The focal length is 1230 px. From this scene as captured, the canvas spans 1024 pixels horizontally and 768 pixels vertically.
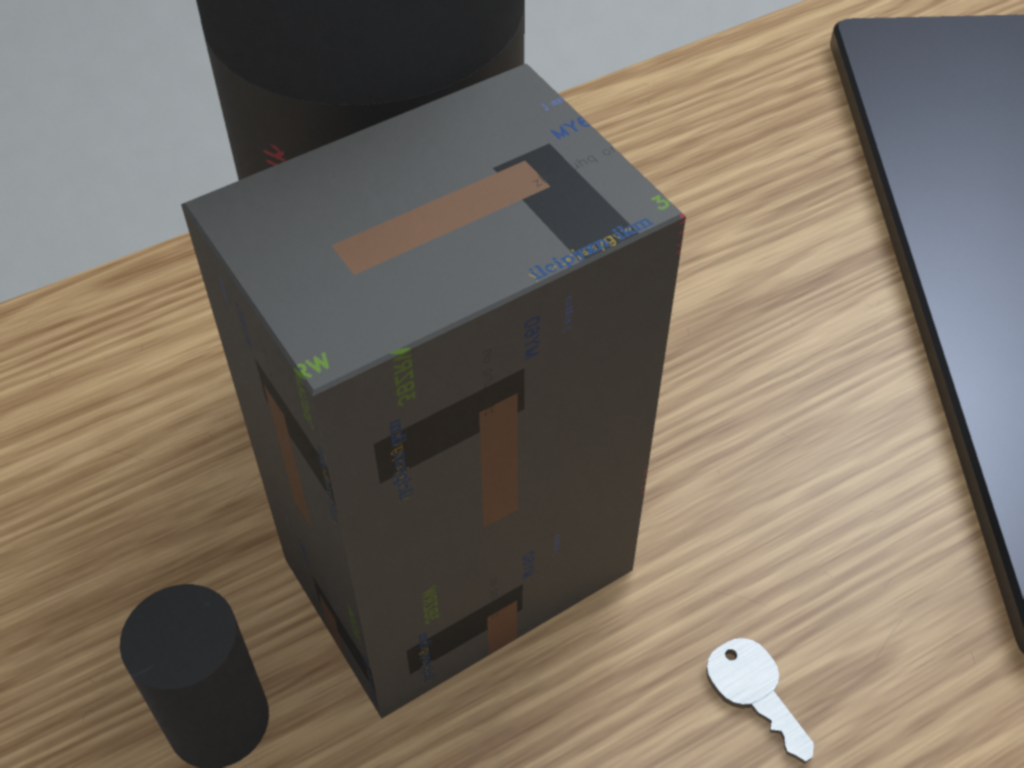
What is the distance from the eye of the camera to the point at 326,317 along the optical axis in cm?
25.6

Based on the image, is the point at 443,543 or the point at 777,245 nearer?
the point at 443,543

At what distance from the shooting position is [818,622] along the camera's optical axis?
0.39m

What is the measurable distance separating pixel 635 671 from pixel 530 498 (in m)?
0.09

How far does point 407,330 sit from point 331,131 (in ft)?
0.28

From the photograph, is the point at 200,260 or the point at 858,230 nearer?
the point at 200,260

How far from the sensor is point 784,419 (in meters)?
0.44

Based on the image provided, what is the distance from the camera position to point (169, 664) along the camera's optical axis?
1.057ft

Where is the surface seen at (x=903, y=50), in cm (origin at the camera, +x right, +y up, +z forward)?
(17.6, 15.0, 55.2)

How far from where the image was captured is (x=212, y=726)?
0.34m

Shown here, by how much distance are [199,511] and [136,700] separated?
2.69 inches

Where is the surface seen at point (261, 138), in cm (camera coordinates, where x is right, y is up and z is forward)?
(-6.7, 6.6, 32.8)

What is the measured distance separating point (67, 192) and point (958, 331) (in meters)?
1.57

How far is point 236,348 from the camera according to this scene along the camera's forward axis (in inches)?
11.81

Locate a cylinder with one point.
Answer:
(196, 674)

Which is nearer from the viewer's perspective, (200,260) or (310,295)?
(310,295)

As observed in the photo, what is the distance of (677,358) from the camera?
458 millimetres

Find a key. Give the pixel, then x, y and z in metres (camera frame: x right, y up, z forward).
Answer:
(756, 691), at (0.074, -0.093, 0.373)

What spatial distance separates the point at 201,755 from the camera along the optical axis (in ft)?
1.16
